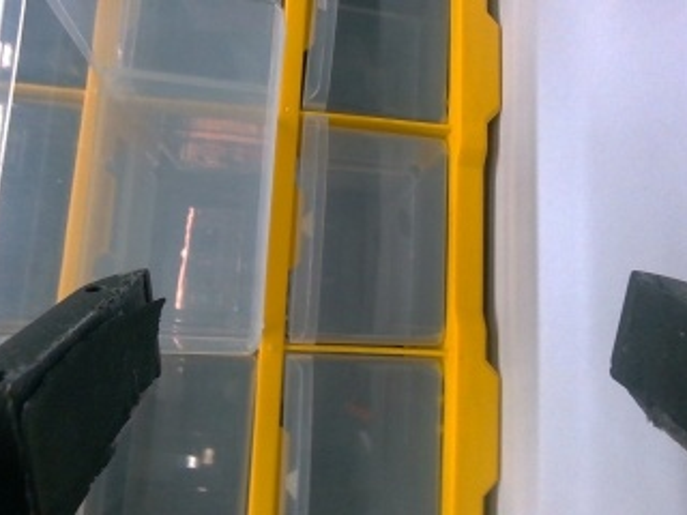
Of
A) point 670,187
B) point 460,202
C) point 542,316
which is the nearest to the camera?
point 670,187

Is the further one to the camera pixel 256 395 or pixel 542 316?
pixel 256 395

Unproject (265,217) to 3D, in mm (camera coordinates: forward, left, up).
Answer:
(239, 40, 20)

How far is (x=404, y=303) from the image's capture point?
9.61 inches

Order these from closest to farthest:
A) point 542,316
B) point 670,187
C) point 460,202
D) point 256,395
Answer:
1. point 670,187
2. point 542,316
3. point 256,395
4. point 460,202

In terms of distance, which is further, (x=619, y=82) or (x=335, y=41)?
(x=335, y=41)

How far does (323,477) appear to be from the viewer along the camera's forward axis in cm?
22.6

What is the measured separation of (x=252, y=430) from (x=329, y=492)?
48mm

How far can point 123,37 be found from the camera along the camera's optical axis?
0.239 metres

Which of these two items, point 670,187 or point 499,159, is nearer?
point 670,187

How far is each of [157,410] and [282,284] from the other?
8.6 centimetres

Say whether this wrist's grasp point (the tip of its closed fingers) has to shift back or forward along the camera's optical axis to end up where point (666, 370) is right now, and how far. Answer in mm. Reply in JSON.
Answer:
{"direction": "back", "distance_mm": 34}

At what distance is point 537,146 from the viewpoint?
0.215m

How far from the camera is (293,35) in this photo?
0.251 metres

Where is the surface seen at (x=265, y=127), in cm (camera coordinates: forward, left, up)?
(24.6, 4.1, 6.9)

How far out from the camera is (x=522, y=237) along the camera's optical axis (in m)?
0.225

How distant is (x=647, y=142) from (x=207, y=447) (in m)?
0.224

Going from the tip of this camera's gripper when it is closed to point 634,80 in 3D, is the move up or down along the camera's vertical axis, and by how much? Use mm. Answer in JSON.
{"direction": "up", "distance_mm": 67}

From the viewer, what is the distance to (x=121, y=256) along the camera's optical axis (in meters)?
0.227

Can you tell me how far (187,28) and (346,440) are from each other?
0.752ft

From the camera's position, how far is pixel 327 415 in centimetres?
23.0

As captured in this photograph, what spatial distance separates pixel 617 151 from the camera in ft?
0.535

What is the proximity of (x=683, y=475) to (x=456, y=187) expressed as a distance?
0.525 ft

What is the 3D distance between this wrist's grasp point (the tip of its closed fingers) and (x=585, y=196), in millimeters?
111

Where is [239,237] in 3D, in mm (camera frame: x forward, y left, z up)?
(238, 53, 10)

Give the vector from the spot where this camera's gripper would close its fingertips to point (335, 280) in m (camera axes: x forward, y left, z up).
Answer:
(0.127, 0.013, -0.004)

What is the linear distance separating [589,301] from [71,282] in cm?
22.6
